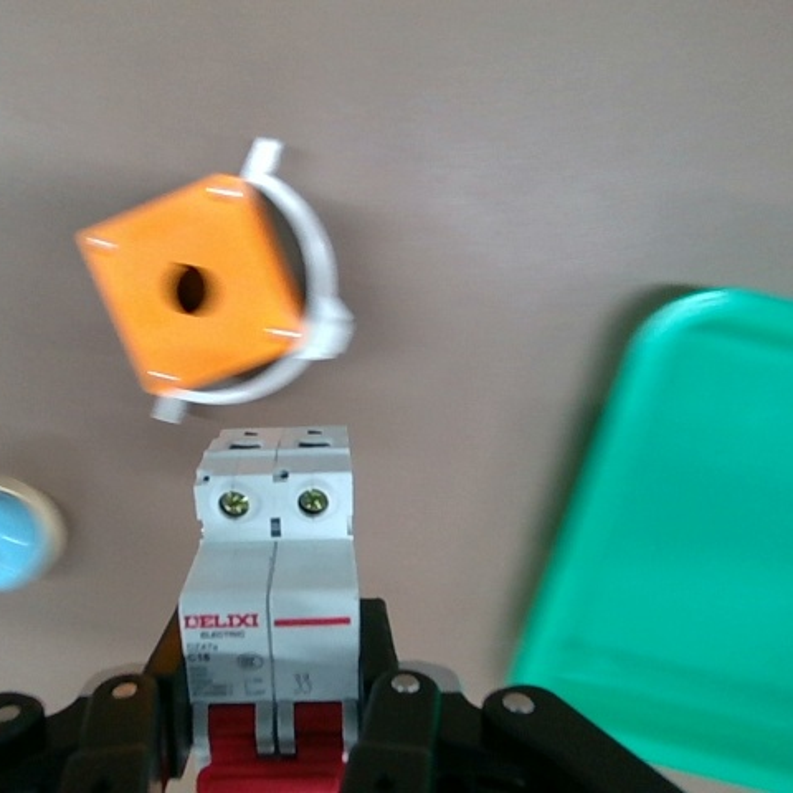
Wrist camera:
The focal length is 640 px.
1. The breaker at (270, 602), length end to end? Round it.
Around 0.08 m, longest side.
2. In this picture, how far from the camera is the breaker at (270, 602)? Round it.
The breaker at (270, 602) sits about 0.13 m away.
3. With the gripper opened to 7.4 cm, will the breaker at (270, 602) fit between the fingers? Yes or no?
yes
